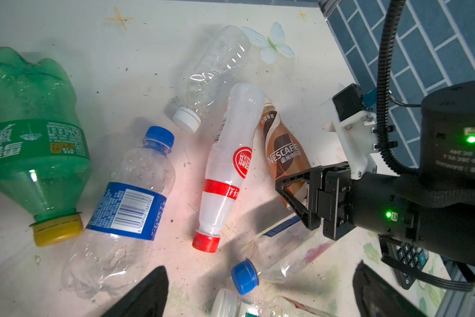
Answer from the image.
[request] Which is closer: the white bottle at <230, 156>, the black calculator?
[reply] The white bottle is closer.
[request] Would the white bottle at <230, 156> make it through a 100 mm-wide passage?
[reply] yes
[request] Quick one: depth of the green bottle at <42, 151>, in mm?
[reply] Depth: 154 mm.
